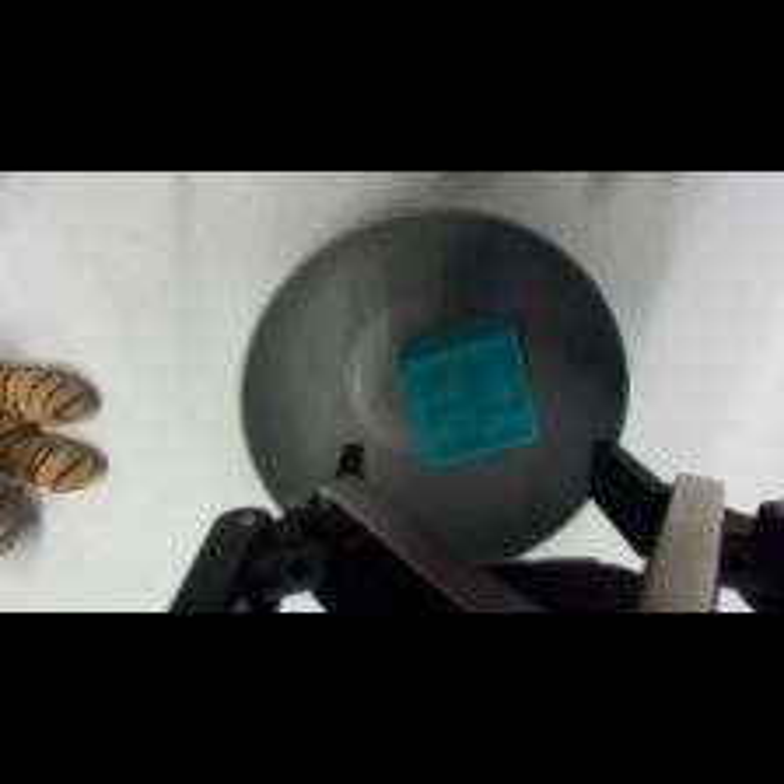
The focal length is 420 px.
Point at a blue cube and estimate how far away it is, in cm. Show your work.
Position in the image: (467, 386)
Endpoints: (411, 405), (527, 377)
Size in pixels = sqrt((527 - 411)^2 + (405 - 377)^2) = 119 px
Actual size ≈ 5.3 cm
Distance from the camera = focal length * actual size / size in pixels = 420 * 5.3 / 119 = 18.7 cm
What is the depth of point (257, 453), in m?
0.201
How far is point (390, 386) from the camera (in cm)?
23.7
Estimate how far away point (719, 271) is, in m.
0.228
